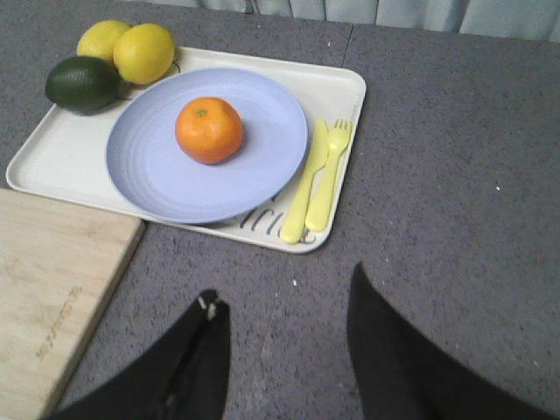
From the camera, how far is pixel column 161, row 53, in inches? Answer: About 21.2 in
From where this photo was taken, how far away is pixel column 437, row 353, in inches? Answer: About 3.1 in
distance camera pixel column 25, row 194
(Unit: inches) Answer: About 18.9 in
Estimate the distance between the camera and pixel column 269, row 253. (Unit: inches) Answer: About 16.9 in
Say the depth of pixel column 342, row 153. (Unit: inches) Answer: About 19.1 in
From this vantage point, how far off is pixel column 302, row 178, in inches? Answer: About 18.4 in
